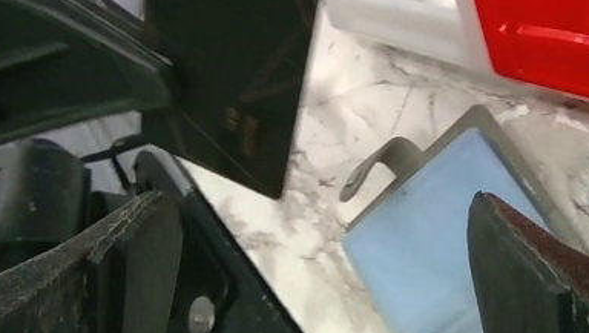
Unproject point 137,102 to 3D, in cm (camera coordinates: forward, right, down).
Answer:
(20.2, -4.7, -1.9)

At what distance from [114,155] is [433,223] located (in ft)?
1.161

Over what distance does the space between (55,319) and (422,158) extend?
24.0 cm

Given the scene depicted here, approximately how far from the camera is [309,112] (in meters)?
0.423

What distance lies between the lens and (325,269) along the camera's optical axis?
38.1cm

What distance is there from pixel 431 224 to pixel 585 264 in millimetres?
204

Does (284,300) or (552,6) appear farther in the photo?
(284,300)

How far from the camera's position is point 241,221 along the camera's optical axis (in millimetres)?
459

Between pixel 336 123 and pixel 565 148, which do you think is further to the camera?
pixel 336 123

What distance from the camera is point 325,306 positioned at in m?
0.376

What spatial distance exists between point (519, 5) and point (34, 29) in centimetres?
17.5

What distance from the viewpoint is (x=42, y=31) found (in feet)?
0.662

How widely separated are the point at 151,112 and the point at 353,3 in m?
0.165

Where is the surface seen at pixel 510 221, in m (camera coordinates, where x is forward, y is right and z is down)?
(0.117, 0.039, 0.010)

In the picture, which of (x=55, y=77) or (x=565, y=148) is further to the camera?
(x=565, y=148)

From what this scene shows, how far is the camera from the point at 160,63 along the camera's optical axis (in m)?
0.194

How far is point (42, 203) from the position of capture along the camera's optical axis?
42.6 cm

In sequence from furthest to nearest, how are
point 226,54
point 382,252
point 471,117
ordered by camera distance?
1. point 382,252
2. point 471,117
3. point 226,54

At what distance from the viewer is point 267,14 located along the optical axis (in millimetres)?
174

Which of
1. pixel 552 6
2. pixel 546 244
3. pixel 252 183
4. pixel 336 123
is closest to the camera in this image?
pixel 546 244

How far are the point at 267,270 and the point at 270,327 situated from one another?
35 mm

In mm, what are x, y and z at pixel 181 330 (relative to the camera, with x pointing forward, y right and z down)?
(475, -77, 113)

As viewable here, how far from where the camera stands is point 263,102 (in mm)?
190
